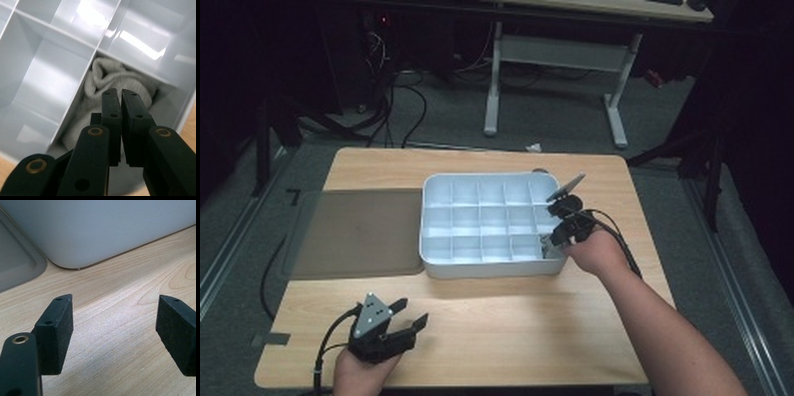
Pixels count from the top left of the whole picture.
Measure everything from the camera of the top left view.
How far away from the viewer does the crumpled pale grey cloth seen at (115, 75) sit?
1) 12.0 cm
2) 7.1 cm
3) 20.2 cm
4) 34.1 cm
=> 1
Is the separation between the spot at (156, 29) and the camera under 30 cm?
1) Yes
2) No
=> 1
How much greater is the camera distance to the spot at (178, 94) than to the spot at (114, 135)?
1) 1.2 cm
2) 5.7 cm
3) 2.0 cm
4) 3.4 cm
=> 4
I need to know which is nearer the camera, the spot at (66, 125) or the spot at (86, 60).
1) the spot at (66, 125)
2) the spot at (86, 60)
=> 1
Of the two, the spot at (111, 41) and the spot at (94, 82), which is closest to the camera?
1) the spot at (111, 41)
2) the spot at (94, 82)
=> 2
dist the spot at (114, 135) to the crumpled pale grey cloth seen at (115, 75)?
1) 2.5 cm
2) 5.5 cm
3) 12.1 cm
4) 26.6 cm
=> 2
